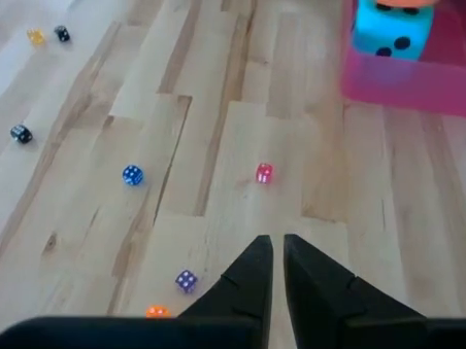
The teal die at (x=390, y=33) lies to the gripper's right.
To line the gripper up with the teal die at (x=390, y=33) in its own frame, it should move 14.3 cm right and 9.1 cm up.
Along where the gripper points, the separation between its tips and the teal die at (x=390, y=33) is 30.0 cm.
